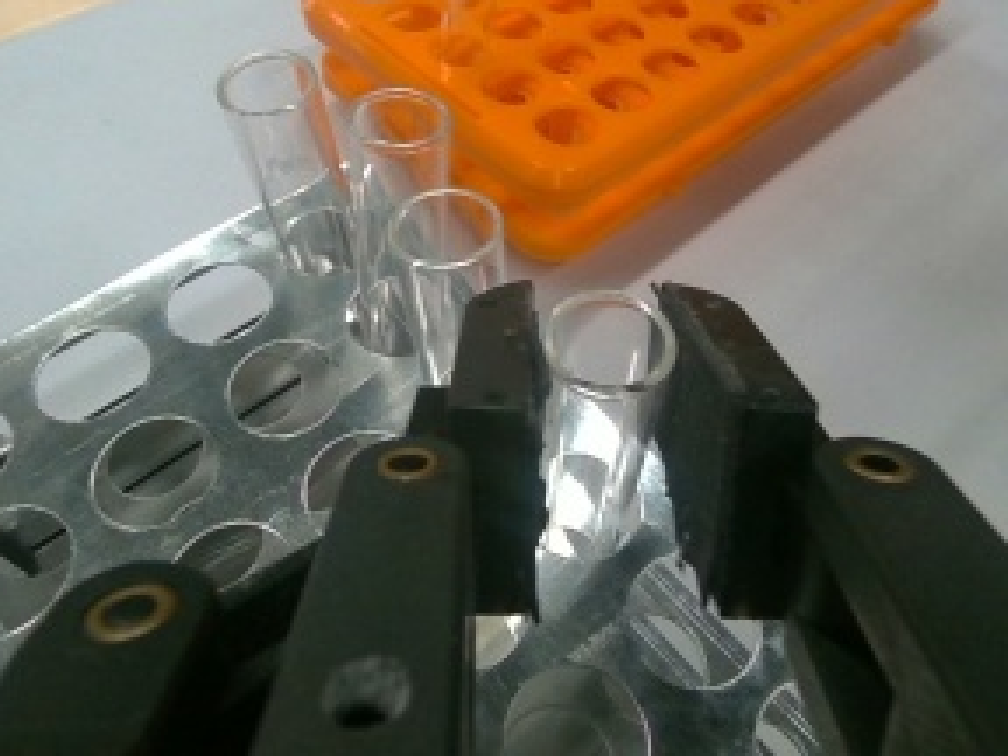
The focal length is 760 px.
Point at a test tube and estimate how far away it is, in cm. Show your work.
Pixel: (274, 103)
Edges: (254, 172), (332, 152)
Apparent size = √((332 − 254)² + (172 − 152)²) = 81 px
True size ≈ 1.2 cm
Distance = focal length × true size ÷ apparent size = 760 × 1.2 ÷ 81 = 11.3 cm
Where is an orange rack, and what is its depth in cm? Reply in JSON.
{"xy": [649, 29], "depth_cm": 23.8}
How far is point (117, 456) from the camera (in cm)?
11.8
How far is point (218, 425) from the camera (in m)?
0.122
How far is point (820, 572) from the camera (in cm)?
7.4
